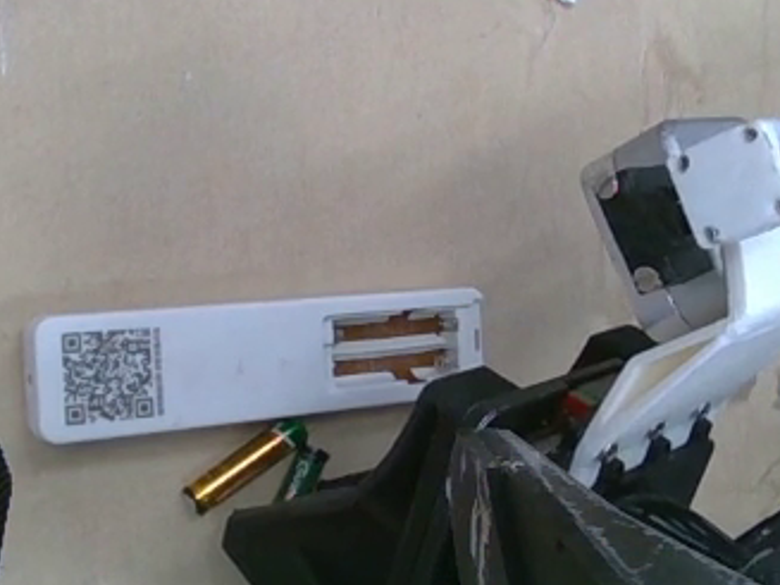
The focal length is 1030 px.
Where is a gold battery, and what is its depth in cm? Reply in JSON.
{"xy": [270, 447], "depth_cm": 32.1}
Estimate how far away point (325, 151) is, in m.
0.342
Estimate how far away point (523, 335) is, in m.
0.375
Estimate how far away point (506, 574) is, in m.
0.116
